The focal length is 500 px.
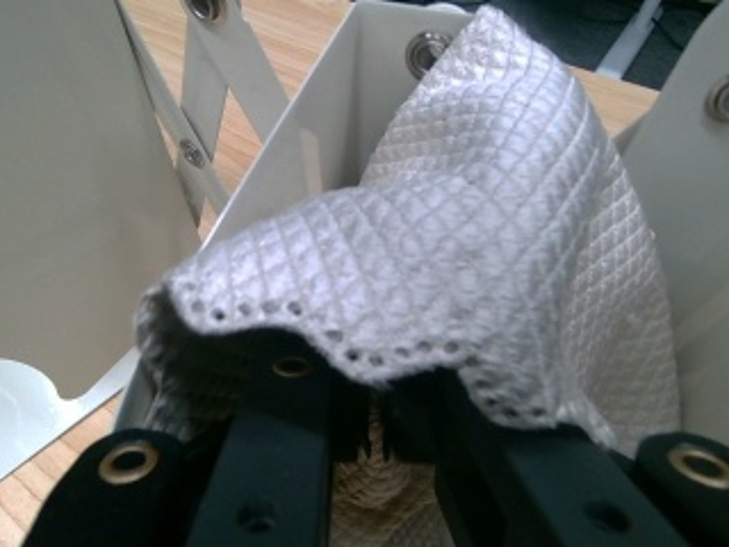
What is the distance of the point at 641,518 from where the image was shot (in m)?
0.05

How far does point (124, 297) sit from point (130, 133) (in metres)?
0.06

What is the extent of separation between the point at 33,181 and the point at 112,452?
91 mm

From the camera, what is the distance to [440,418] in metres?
0.08

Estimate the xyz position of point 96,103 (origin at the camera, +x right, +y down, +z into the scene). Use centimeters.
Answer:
(-6.9, -4.4, 12.2)

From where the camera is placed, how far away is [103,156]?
0.435 ft

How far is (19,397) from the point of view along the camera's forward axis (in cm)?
19.9

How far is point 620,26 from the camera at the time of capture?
1.50 meters

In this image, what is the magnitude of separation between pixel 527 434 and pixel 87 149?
0.13 metres

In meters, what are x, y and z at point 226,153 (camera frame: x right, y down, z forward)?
(-0.081, -0.070, 0.285)

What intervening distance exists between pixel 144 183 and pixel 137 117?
0.076 ft

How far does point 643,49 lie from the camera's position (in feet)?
4.76

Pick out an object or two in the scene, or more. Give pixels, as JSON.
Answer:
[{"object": "cloth", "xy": [479, 215]}]

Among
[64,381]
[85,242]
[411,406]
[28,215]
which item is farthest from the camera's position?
[64,381]

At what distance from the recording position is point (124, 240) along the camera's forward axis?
157 millimetres

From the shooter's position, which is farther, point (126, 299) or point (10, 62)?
point (126, 299)

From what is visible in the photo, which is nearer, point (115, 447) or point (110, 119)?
point (115, 447)

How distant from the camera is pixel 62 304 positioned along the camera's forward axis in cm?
14.9
